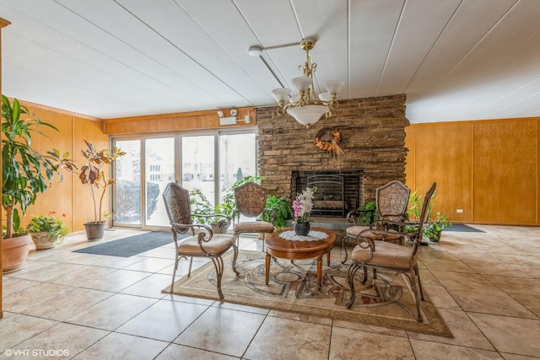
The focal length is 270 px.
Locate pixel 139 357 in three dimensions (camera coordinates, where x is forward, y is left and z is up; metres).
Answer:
(1.74, 0.85, -1.16)

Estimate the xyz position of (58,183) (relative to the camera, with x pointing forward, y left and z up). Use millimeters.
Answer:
(5090, 4038, -64)

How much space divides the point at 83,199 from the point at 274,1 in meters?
5.62

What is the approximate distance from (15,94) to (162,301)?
4.20m

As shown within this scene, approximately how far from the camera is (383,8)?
6.81ft

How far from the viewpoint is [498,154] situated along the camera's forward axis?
630cm

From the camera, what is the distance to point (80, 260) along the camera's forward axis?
12.2ft

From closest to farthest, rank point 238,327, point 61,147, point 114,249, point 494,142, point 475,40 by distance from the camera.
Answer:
1. point 238,327
2. point 475,40
3. point 114,249
4. point 61,147
5. point 494,142

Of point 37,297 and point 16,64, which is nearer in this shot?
point 37,297

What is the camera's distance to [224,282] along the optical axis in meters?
2.94

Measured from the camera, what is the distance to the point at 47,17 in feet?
7.18

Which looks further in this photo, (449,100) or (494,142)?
(494,142)

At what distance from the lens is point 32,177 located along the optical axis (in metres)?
3.46

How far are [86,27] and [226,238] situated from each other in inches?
94.3

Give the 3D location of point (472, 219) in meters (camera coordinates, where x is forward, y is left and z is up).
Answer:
(6.48, -4.91, -0.96)

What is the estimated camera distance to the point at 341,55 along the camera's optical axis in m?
2.89

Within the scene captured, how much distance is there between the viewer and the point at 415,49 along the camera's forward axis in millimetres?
2748

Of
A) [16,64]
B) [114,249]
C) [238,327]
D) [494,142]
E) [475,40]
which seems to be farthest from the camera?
[494,142]

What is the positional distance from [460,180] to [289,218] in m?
4.74

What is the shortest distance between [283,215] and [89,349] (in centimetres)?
319

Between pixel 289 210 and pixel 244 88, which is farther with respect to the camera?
pixel 289 210

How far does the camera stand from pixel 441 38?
252cm

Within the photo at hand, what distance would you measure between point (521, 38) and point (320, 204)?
336 cm
